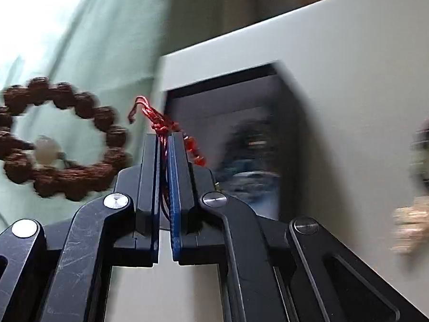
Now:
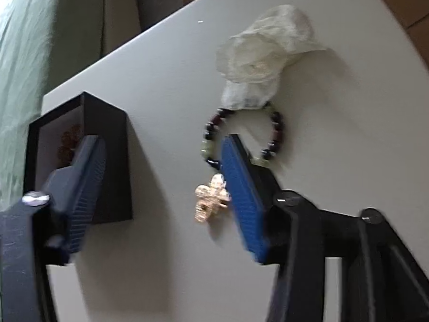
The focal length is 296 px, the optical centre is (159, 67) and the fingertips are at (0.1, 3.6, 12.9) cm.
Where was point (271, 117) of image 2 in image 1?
out of view
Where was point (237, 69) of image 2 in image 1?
out of view
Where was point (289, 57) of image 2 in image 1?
out of view
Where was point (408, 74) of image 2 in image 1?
out of view
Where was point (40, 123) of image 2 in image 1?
[182, 93]
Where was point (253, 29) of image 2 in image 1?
out of view
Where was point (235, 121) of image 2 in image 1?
out of view
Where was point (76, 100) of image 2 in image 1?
[252, 72]
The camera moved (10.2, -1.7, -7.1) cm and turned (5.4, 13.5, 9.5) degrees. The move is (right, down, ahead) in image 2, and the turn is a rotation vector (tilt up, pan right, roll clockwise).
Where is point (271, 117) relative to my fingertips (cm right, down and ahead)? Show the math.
In image 1: out of view, so can't triangulate
Estimated depth ≈ 20.2 cm
Right of the camera ≈ 8.1 cm
Down from the camera ≈ 3.6 cm
From the fingertips = (right, down, depth) - fingertips = (8.1, 3.6, 20.2) - (0.1, 3.6, 12.9) = (8.0, 0.0, 7.3) cm
Between the fingers? no
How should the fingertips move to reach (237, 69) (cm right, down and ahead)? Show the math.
In image 1: out of view, so can't triangulate
Estimated depth ≈ 22.1 cm
Right of the camera ≈ 6.0 cm
Down from the camera ≈ 0.1 cm
From the fingertips = (right, down, depth) - fingertips = (6.0, 0.1, 22.1) - (0.1, 3.6, 12.9) = (5.9, -3.5, 9.2) cm
Between the fingers? no
